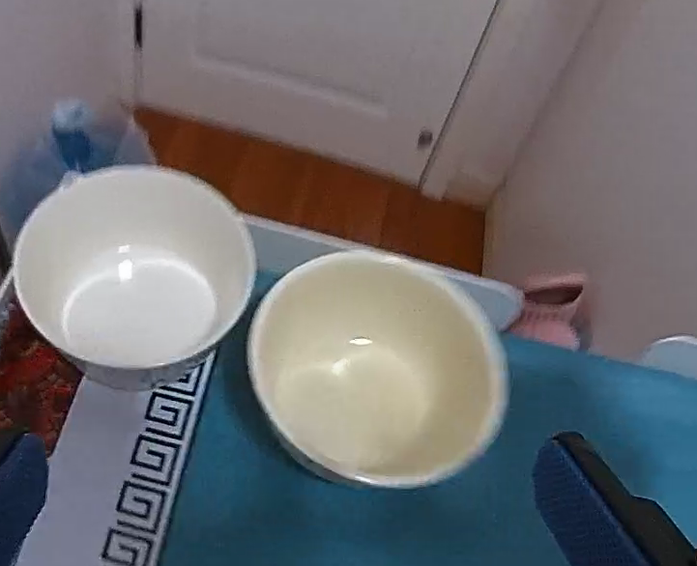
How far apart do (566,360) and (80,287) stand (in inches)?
10.82

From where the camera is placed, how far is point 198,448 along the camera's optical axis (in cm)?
26.0

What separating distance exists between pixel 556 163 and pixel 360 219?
0.468 metres

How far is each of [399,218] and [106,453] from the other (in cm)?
116.4

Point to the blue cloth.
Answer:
[371,546]

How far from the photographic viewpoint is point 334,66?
119.3 centimetres

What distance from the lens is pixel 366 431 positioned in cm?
27.3

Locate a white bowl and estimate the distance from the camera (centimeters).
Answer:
(134,280), 28.3 centimeters

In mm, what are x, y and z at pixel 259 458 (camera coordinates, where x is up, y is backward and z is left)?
(-81, -265, 40)

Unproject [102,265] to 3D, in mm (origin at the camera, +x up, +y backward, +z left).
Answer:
(9, -278, 122)

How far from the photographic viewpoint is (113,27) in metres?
1.148

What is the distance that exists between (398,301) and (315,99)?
1078 millimetres

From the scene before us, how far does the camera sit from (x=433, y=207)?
4.641ft

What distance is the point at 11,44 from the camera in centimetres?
81.4

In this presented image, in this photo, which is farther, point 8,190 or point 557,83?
point 557,83

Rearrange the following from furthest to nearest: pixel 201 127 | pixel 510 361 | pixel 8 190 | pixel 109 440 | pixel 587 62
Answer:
pixel 201 127, pixel 587 62, pixel 8 190, pixel 510 361, pixel 109 440

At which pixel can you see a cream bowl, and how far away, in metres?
[376,367], 0.294 metres

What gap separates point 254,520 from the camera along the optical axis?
24.7cm

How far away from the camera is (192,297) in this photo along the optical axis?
28.3 centimetres
